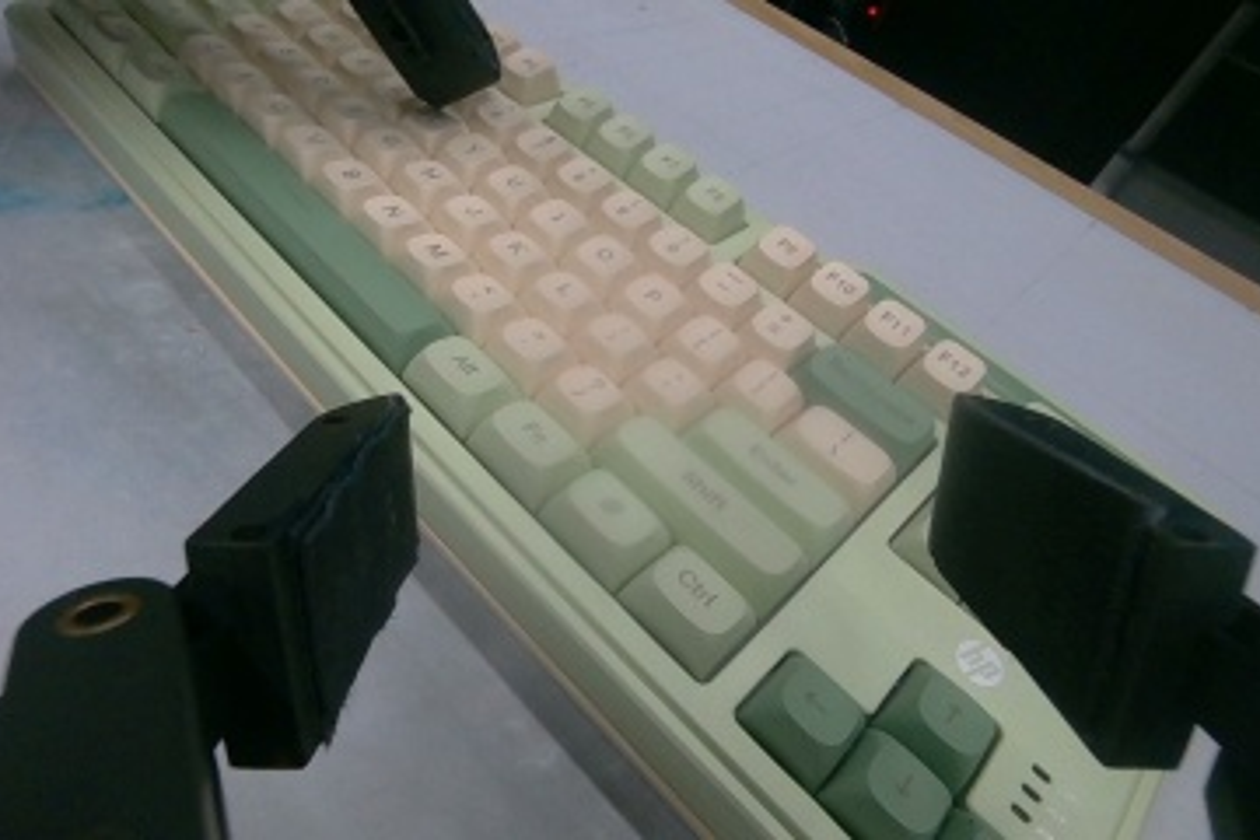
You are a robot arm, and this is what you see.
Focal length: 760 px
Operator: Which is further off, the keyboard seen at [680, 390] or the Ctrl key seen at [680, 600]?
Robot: the keyboard
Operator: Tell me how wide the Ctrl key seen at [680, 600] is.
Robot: roughly 0.8 inches
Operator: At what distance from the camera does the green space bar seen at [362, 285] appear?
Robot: roughly 7.1 inches
